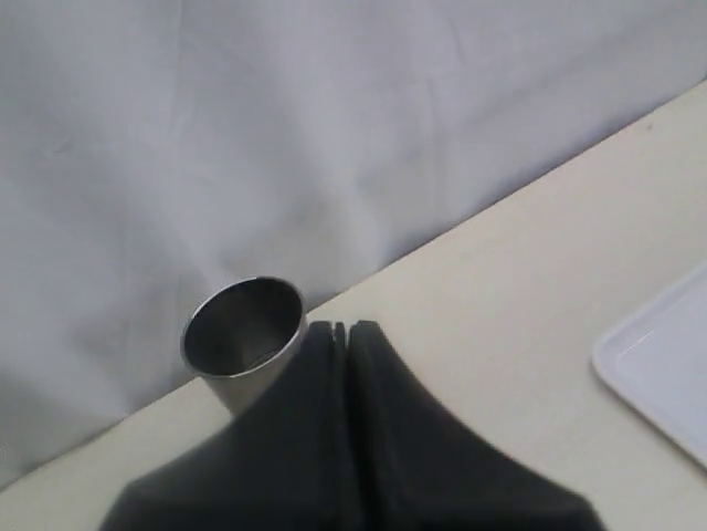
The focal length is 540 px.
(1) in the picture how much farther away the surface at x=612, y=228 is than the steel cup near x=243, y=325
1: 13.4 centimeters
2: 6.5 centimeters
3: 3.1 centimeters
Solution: 1
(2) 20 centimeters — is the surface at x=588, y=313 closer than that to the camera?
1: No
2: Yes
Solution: 1
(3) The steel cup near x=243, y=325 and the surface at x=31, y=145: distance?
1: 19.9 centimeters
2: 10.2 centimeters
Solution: 1
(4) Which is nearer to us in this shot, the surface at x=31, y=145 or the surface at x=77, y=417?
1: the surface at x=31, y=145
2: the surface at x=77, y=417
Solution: 1
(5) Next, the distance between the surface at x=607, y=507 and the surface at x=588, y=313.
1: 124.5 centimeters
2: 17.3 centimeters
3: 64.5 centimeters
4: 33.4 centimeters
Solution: 2
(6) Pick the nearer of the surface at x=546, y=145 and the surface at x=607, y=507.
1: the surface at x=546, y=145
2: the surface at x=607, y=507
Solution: 2
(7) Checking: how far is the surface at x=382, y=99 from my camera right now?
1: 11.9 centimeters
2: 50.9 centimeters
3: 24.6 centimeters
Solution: 2
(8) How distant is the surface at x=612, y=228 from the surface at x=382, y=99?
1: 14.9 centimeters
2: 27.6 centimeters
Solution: 2
